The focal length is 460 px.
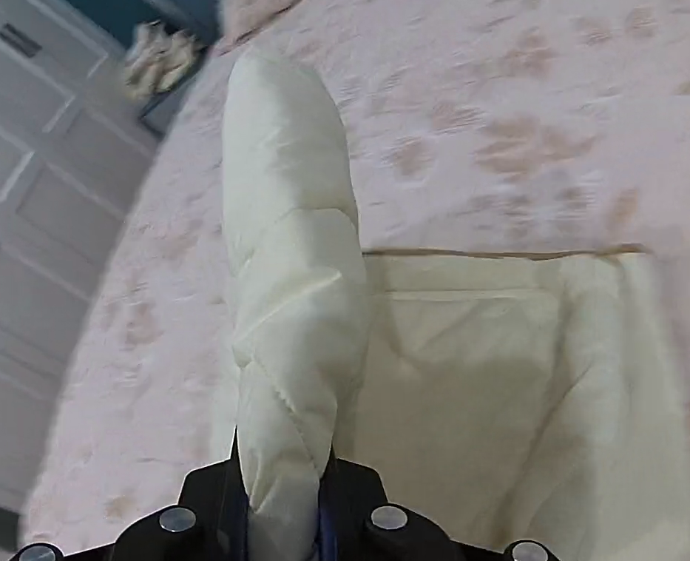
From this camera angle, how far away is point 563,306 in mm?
278

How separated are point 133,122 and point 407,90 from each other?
175.5 centimetres

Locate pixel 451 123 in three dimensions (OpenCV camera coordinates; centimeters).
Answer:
(12.8, -18.4, 50.9)

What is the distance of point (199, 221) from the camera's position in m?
0.76

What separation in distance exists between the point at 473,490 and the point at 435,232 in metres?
0.25

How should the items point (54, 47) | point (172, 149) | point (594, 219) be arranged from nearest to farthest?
point (594, 219)
point (172, 149)
point (54, 47)

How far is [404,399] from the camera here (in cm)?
30.3

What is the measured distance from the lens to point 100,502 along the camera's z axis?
1.632 feet

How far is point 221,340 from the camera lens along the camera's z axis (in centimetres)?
54.0

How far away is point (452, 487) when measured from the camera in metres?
0.26

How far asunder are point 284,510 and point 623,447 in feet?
0.74

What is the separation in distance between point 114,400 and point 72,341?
935 mm

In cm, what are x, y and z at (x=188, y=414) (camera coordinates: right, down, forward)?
(-18.3, 15.7, 50.1)

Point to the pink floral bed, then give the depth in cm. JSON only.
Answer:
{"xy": [611, 65], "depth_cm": 40.5}

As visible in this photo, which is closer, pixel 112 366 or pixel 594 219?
pixel 594 219

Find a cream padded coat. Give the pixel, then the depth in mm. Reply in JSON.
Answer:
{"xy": [486, 382], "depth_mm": 276}

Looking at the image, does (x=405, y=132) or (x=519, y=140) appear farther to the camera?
(x=405, y=132)

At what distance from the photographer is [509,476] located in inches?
9.59

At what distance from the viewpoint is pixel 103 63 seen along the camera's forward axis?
72.35 inches
